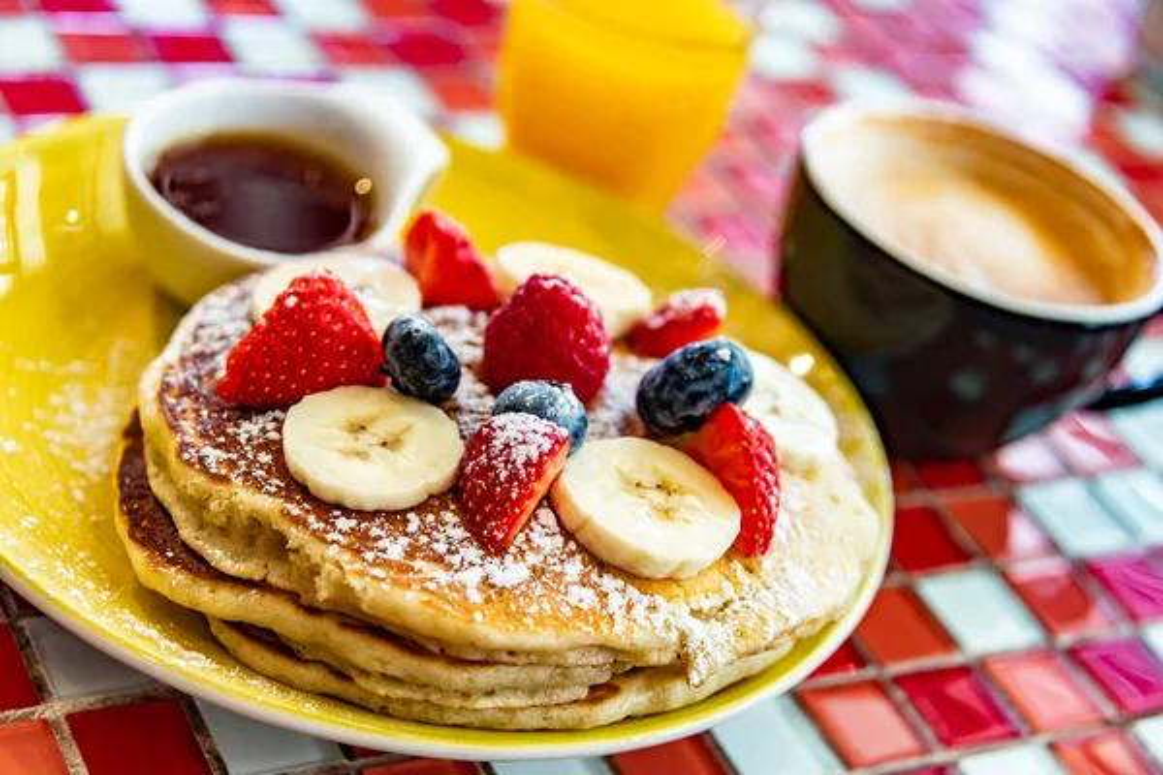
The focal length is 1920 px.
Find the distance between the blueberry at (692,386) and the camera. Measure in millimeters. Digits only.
347
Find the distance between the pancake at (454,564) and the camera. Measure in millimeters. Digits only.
317
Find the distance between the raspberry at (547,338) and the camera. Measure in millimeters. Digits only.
352
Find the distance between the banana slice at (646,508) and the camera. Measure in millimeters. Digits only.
334
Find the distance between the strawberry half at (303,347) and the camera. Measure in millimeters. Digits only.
339
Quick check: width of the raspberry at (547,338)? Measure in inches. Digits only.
0.9
